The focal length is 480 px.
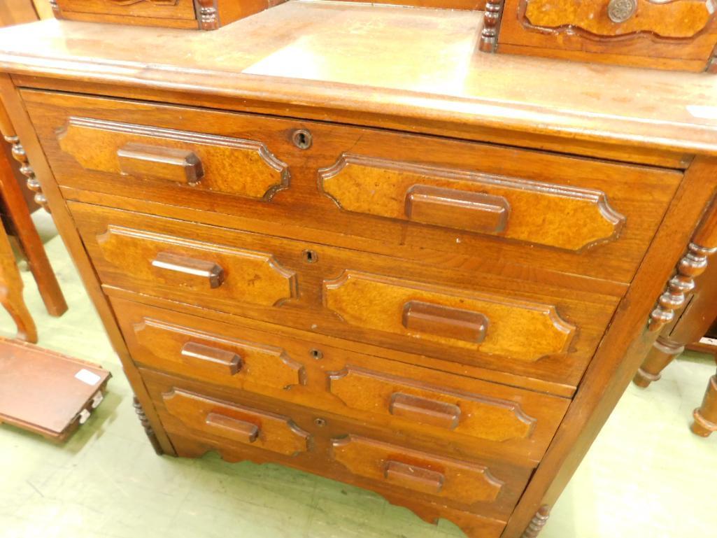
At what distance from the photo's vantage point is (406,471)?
104cm

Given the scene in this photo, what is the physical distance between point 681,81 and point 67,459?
1688mm

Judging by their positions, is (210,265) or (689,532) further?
(689,532)

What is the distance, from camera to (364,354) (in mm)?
888

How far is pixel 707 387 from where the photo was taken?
1.47 metres

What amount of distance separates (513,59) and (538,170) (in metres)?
0.21

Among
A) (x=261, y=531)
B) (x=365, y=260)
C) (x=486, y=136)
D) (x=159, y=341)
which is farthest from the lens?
(x=261, y=531)

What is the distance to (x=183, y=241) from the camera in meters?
0.84

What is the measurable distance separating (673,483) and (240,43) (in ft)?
5.18

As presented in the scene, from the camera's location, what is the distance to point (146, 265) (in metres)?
0.90

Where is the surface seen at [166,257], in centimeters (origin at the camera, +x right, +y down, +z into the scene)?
(-35, -2, 86)

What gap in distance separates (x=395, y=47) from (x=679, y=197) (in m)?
0.45

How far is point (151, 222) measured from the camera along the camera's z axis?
84 cm

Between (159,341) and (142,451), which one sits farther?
(142,451)

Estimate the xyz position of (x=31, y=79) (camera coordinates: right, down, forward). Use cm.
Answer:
(-49, -29, 72)

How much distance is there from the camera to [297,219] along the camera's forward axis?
2.43 ft

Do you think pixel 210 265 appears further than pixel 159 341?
No

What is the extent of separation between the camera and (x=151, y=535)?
4.01 feet

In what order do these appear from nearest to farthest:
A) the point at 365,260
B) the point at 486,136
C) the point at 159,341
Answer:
1. the point at 486,136
2. the point at 365,260
3. the point at 159,341

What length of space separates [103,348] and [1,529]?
0.61m

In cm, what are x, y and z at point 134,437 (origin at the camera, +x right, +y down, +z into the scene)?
(-68, 51, 145)

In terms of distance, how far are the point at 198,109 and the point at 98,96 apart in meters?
0.17

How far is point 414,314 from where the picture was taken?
0.76 m
